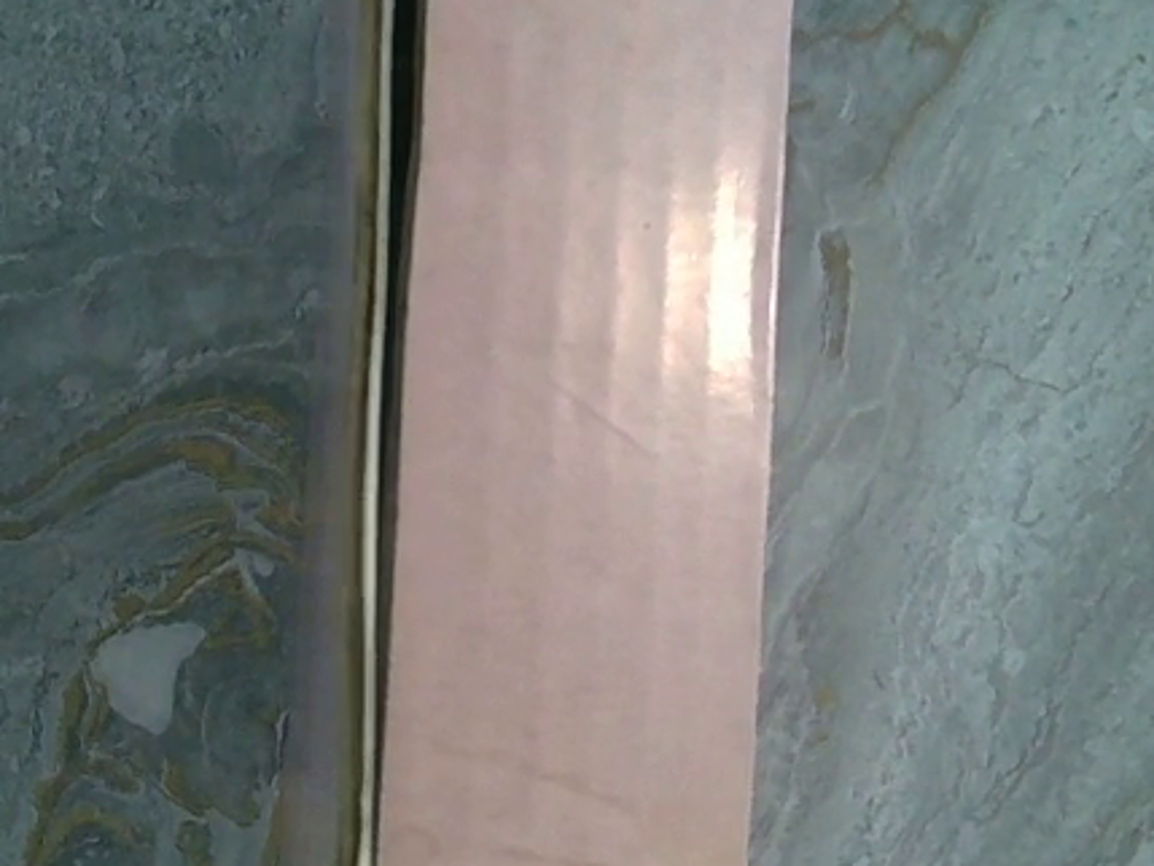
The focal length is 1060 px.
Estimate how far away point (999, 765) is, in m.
0.203
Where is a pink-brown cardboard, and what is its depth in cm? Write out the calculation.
Position in the image: (606, 33)
Opposite edges: (399, 533), (759, 551)
Span in pixels = √((759 - 399)² + (551 - 533)²) = 360 px
Actual span ≈ 2.4 cm
Distance = focal length × actual span / span in pixels = 1060 × 2.4 / 360 = 7.1 cm
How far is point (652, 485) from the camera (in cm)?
7.0
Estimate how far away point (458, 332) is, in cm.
6.8
